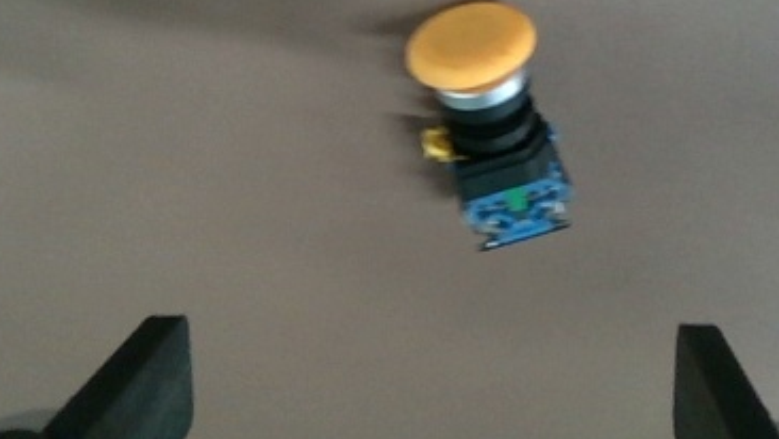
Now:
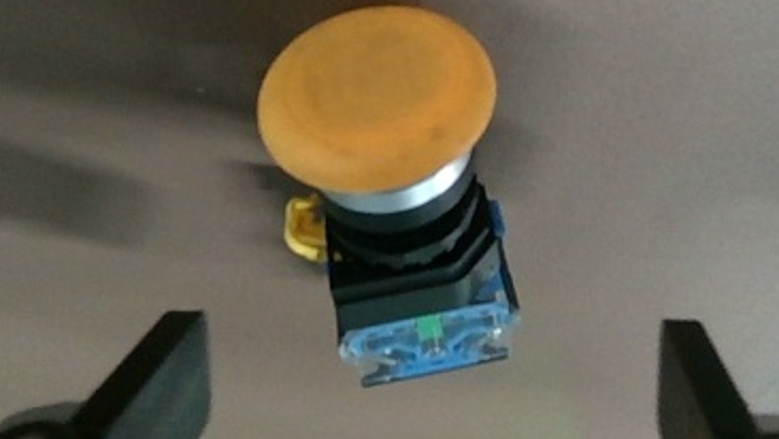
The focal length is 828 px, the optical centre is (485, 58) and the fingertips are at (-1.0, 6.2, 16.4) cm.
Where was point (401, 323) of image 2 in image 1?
[498, 196]
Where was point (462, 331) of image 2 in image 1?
[537, 204]
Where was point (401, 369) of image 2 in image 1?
[503, 236]
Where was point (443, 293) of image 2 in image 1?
[520, 170]
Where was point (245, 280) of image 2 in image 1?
[398, 203]
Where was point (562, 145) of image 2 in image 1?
[616, 92]
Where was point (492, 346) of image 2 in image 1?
[558, 218]
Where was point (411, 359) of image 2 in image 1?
[509, 227]
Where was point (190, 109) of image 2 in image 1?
[363, 77]
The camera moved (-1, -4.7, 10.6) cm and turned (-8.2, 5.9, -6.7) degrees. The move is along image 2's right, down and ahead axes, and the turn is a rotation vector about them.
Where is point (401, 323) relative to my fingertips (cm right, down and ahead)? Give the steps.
Same point in image 1: (498, 196)
Lens distortion: small
With the camera's turn undone = (498, 196) rotated by (8.2, -5.9, 6.7) degrees = (404, 72)
Parallax in y = 72 - 323 = -251 px
Pixels from centre = 72 - 58 = 14 px
Depth = (focal length * move down - pixels from centre * move ahead) / parallax = (828 * (-4.7) - 14 * 10.6) / (-251) = (-3891.6 - 148.4) / (-251) = -4040 / (-251) = 16.1 cm
Right of the camera = (x - centre x) * depth / focal length = (401 - 485) * 16.1 / 828 = -1.6 cm
Down from the camera = (y - centre y) * depth / focal length = (323 - 58) * 16.1 / 828 = 5.2 cm
From the fingertips = (right, down, depth) - fingertips = (-1.6, 5.2, 16.1) - (-1.0, 6.2, 16.4) = (-0.6, -1.0, -0.3) cm
Between the fingers? maybe
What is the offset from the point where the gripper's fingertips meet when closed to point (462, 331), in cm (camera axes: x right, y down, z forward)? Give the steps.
Same point in image 1: (537, 204)
Lens distortion: small
With the camera's turn undone = (537, 204) rotated by (8.2, -5.9, 6.7) degrees = (441, 84)
Parallax in y = 84 - 331 = -247 px
Pixels from centre = 84 - 58 = 26 px
Depth = (focal length * move down - pixels from centre * move ahead) / parallax = (828 * (-4.7) - 26 * 10.6) / (-247) = (-3891.6 - 275.6) / (-247) = -4167.2 / (-247) = 16.9 cm
Right of the camera = (x - centre x) * depth / focal length = (462 - 485) * 16.9 / 828 = -0.5 cm
Down from the camera = (y - centre y) * depth / focal length = (331 - 58) * 16.9 / 828 = 5.6 cm
From the fingertips = (right, down, depth) - fingertips = (-0.5, 5.6, 16.9) - (-1.0, 6.2, 16.4) = (0.5, -0.6, 0.5) cm
Between the fingers? maybe
